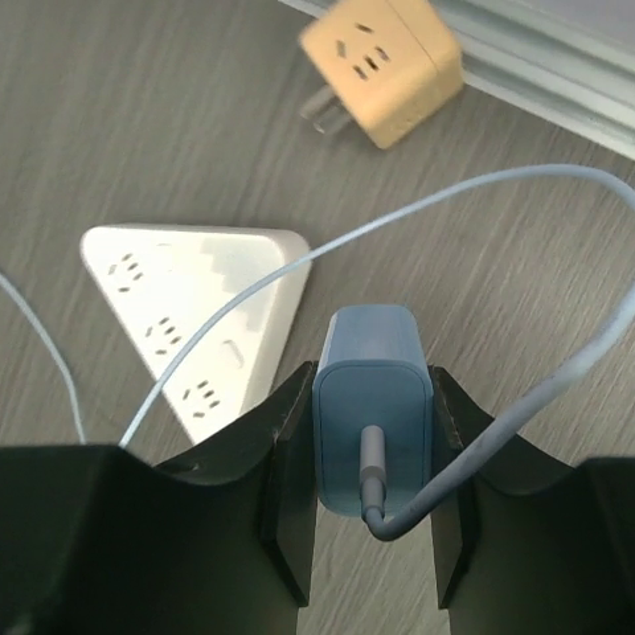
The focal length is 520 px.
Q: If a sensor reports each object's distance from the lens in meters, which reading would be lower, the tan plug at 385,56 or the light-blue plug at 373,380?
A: the light-blue plug
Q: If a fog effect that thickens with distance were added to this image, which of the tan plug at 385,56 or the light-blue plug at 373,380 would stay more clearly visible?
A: the light-blue plug
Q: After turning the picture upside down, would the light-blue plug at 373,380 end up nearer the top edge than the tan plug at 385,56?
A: yes
